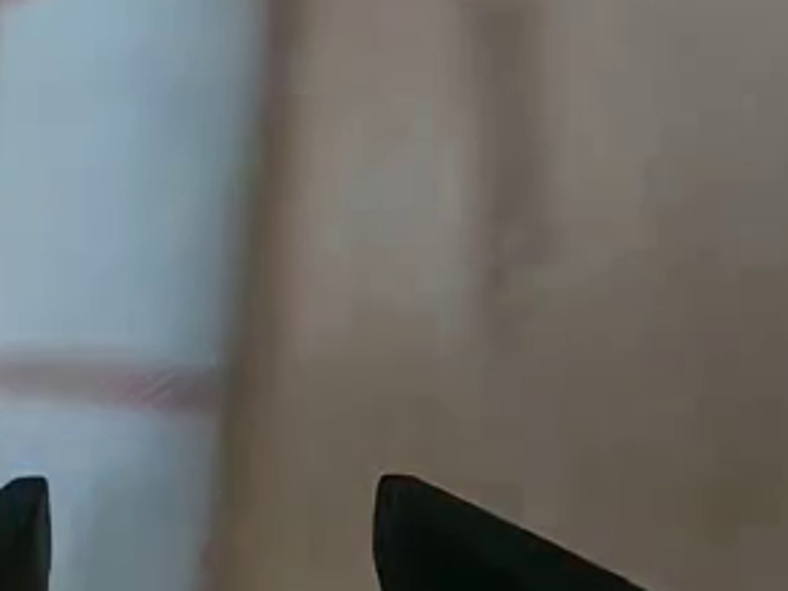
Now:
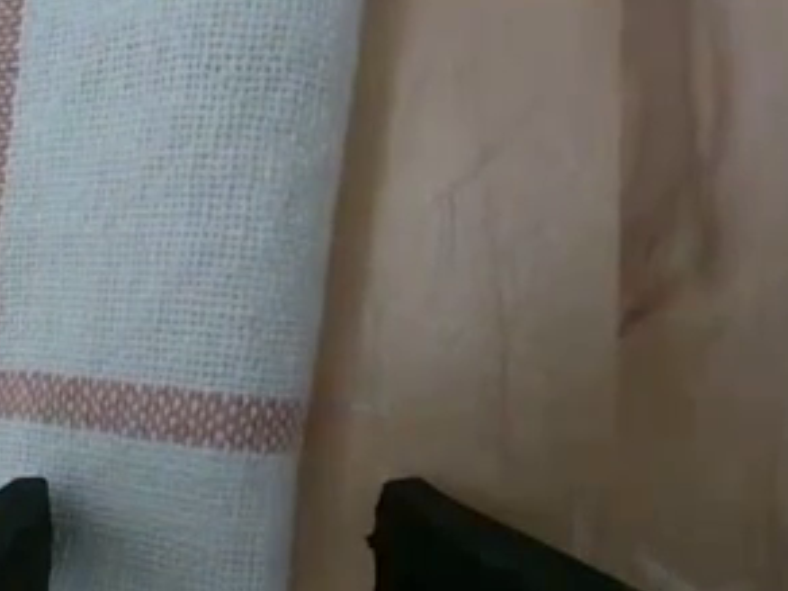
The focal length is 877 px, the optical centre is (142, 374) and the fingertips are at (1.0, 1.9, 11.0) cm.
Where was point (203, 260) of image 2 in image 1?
[145, 255]
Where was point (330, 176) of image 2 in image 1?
[236, 190]
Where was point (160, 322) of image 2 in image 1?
[110, 308]
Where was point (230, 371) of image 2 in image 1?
[169, 346]
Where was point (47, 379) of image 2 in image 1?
[18, 359]
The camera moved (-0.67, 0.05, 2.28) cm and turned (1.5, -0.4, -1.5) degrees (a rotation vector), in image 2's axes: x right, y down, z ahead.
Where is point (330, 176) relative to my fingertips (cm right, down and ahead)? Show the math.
Match in image 1: (236, 190)
Lens distortion: small
Corrected for the turn = (236, 190) rotated by (-1.5, 0.4, 1.5) degrees = (246, 216)
Parallax in x = 246 - 330 = -84 px
Pixels from centre = 246 - 142 = 104 px
Depth = (focal length × move right - pixels from centre × move ahead) / parallax = (877 × (-0.67) - 104 × 2.28) / (-84) = (-587.59 - 237.12) / (-84) = -824.71 / (-84) = 9.8 cm
Right of the camera = (x - centre x) × depth / focal length = (330 - 142) × 9.8 / 877 = 2.1 cm
Down from the camera = (y - centre y) × depth / focal length = (176 - 374) × 9.8 / 877 = -2.2 cm
From the fingertips = (right, down, depth) - fingertips = (2.1, -2.2, 9.8) - (1.0, 1.9, 11.0) = (1.1, -4.1, -1.2) cm
Is that point where the fingertips would close? no
